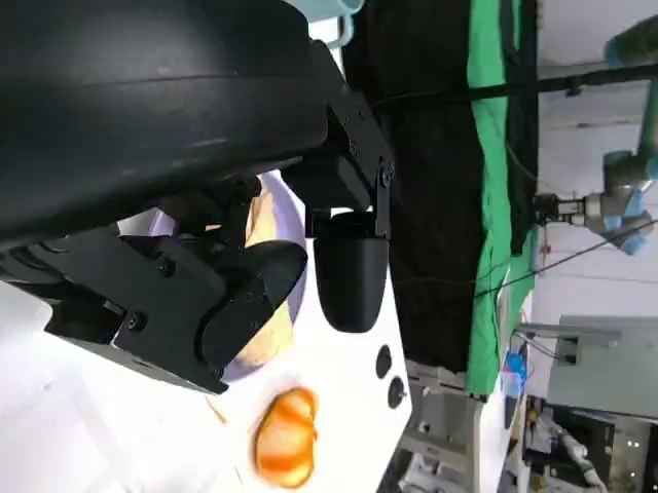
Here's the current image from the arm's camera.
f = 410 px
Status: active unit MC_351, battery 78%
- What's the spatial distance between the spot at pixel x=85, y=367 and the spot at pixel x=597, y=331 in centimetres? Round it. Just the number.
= 142
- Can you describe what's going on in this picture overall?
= A black gripper reaches over a white tabletop, close to a purple dish holding something tan, with a shiny orange item lying nearby. Black and bright green cloth hangs beyond the table, and another robot arm and some lab-like equipment are visible in the background. The view appears turned on its side.
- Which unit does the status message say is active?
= MC_351
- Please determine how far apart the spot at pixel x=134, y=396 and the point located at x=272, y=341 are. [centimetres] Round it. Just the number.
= 11
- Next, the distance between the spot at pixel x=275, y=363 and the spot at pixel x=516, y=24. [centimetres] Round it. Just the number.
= 99
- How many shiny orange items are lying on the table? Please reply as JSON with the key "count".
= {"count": 1}
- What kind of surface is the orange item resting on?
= It is resting on a white tabletop.
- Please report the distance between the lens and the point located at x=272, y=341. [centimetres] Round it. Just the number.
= 35
